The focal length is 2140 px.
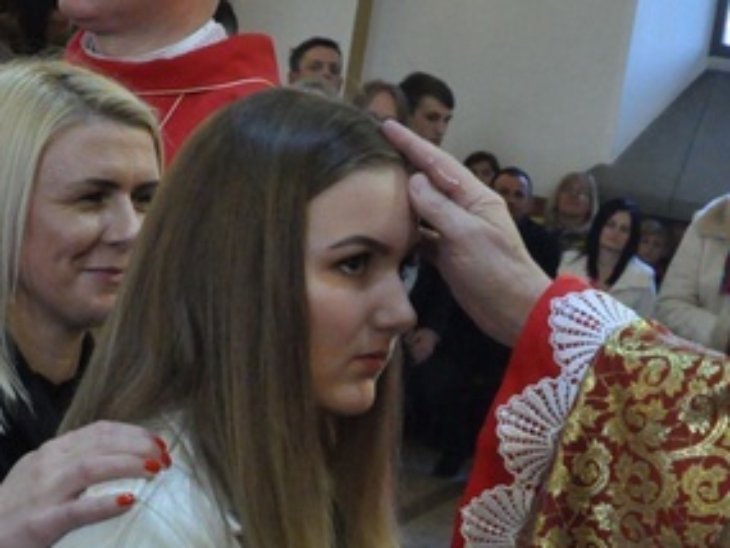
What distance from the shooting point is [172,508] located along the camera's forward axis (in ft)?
6.45

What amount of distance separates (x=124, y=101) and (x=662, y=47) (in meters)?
11.2

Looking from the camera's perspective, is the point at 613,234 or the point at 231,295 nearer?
the point at 231,295

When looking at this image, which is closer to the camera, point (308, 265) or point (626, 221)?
point (308, 265)

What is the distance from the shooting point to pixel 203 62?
3.73 meters

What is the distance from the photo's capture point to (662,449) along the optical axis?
179 centimetres

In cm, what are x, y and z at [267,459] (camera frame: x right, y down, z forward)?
(-9, 18, 203)

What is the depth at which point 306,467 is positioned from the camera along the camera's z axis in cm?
207

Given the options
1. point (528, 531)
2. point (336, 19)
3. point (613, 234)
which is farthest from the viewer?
point (336, 19)

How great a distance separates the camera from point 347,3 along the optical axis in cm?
1332

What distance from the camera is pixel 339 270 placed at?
6.97 feet

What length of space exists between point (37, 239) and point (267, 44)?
126 cm

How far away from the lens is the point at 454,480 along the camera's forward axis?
10325 mm

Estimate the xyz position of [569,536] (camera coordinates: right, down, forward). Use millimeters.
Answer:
(177, 226, 1831)

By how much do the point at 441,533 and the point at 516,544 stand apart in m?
6.76

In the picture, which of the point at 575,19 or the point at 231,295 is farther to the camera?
the point at 575,19

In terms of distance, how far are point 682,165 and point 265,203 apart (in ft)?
37.3

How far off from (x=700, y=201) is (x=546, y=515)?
37.5 ft

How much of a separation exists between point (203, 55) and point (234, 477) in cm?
180

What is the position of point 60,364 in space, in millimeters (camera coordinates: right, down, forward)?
(-380, 114, 2693)

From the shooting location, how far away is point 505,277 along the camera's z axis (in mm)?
2004

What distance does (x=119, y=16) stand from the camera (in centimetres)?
379

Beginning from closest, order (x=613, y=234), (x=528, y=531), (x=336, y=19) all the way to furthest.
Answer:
(x=528, y=531), (x=613, y=234), (x=336, y=19)
